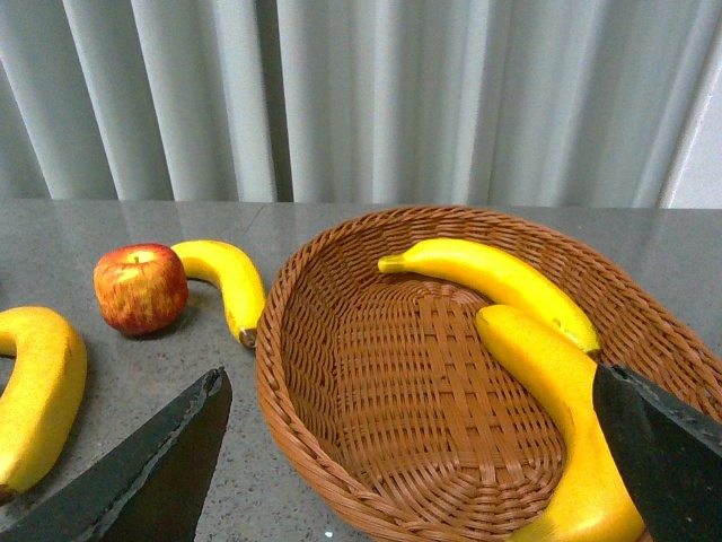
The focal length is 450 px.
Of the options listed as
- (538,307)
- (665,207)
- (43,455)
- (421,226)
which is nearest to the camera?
(43,455)

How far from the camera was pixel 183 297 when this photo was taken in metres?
0.372

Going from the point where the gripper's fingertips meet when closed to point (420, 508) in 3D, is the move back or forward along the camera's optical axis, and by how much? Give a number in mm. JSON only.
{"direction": "forward", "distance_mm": 125}

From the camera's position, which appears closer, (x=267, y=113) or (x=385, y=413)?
(x=385, y=413)

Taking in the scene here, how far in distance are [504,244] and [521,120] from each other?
0.276 metres

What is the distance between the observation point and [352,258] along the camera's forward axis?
398 millimetres

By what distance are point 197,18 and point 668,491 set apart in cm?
65.4

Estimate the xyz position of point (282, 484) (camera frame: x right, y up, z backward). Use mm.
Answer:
(-45, -117, -252)

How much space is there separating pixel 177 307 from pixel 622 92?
58.4 centimetres

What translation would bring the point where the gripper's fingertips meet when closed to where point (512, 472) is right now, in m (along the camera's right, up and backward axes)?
(0.075, -0.085, -0.145)

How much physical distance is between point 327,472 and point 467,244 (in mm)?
265

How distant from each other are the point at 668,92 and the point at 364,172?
39.7 centimetres

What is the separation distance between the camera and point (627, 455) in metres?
0.089

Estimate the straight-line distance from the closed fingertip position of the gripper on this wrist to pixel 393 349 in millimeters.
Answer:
236

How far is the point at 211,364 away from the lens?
338mm

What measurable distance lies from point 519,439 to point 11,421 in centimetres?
28.7

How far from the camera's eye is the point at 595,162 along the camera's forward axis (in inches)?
24.46

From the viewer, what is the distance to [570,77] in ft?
1.824

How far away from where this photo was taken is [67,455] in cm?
26.8

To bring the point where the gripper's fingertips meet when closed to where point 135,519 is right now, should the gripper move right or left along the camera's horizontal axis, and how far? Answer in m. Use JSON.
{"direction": "left", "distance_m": 0.042}

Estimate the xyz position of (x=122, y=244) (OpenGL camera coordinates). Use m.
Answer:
(-0.279, 0.037, -0.519)

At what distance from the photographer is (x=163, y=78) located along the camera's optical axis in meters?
0.563

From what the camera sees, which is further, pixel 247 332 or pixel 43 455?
pixel 247 332

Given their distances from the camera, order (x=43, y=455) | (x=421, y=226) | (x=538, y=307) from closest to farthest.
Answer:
(x=43, y=455)
(x=538, y=307)
(x=421, y=226)

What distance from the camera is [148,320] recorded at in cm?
34.7

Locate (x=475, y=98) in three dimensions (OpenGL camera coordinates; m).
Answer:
(0.144, 0.226, -0.569)
